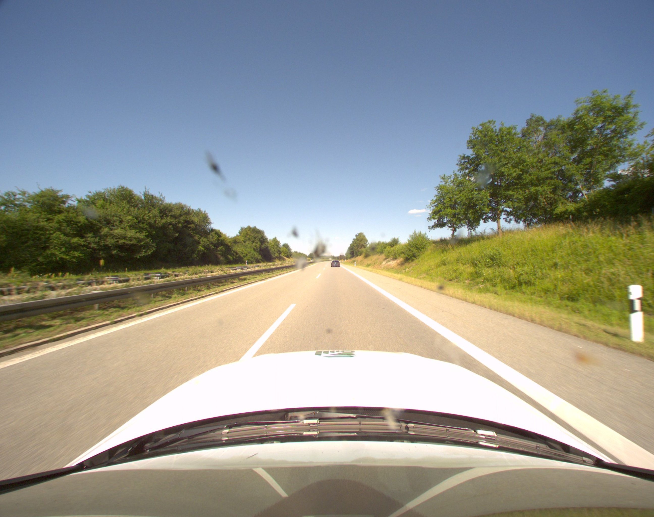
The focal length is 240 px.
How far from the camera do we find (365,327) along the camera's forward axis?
539 cm

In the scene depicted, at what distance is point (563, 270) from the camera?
1071 cm

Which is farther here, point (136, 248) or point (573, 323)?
point (136, 248)

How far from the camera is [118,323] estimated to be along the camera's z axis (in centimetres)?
616

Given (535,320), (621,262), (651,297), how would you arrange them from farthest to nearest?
(621,262)
(651,297)
(535,320)

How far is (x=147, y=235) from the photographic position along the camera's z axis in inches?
1133

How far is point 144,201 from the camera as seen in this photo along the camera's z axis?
3197cm

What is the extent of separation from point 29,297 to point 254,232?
72550 mm

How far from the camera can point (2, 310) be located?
4.43 metres

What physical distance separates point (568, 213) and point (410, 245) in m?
15.3

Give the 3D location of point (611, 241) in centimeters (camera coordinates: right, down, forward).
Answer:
(1139, -63, 996)

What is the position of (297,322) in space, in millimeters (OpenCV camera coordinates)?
(-827, 1572, 5910)

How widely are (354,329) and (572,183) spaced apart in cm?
3277

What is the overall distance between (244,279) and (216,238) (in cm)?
3484

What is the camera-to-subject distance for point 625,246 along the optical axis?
29.5ft

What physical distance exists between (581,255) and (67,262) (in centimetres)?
3418

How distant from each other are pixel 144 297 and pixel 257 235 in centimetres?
6838

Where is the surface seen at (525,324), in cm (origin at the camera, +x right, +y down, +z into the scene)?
(427, 146, 538)

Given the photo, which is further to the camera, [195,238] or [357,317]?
[195,238]

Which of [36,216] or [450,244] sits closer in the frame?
[36,216]

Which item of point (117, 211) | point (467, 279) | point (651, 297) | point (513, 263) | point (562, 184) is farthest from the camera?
point (117, 211)

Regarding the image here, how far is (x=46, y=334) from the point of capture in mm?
4897

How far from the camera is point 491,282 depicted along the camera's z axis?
45.2 feet
